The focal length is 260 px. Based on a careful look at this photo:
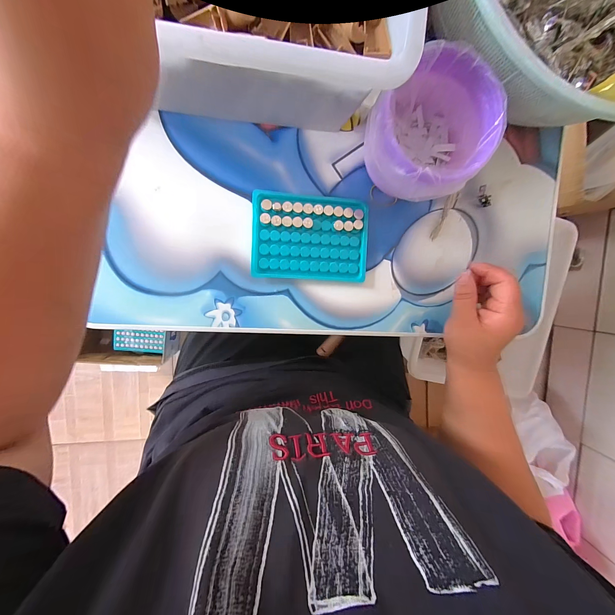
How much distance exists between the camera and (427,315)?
33.2 cm

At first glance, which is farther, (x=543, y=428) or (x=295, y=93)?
(x=543, y=428)

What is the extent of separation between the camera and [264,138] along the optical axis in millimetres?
286

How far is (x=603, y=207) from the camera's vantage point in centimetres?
79.1

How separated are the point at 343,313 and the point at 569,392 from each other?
1.109 metres

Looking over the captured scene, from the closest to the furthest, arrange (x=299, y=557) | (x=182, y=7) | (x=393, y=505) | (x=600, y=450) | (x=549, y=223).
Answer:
1. (x=299, y=557)
2. (x=393, y=505)
3. (x=182, y=7)
4. (x=549, y=223)
5. (x=600, y=450)

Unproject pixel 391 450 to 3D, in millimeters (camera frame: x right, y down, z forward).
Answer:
(69, 116, 211)

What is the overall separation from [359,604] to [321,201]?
32.5 centimetres

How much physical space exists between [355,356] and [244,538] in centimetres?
25.0

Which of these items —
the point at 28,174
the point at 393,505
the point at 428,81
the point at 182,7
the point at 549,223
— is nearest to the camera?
the point at 28,174

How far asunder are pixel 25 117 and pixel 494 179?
1.390 feet

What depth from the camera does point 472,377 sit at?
28.8 cm

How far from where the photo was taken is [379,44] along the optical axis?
0.697ft

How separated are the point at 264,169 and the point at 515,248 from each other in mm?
335

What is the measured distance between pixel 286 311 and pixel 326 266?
70 millimetres

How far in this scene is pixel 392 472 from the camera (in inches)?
7.62

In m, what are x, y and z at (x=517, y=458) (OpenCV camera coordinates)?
(0.226, 0.162, 0.279)

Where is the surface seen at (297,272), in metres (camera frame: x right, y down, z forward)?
(-0.011, -0.041, 0.300)

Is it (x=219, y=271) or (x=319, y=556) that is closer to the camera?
(x=319, y=556)

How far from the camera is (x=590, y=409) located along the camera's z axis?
2.827 feet

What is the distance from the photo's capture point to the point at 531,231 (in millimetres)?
345

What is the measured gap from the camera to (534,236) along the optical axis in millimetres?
346

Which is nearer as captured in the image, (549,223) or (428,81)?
(428,81)
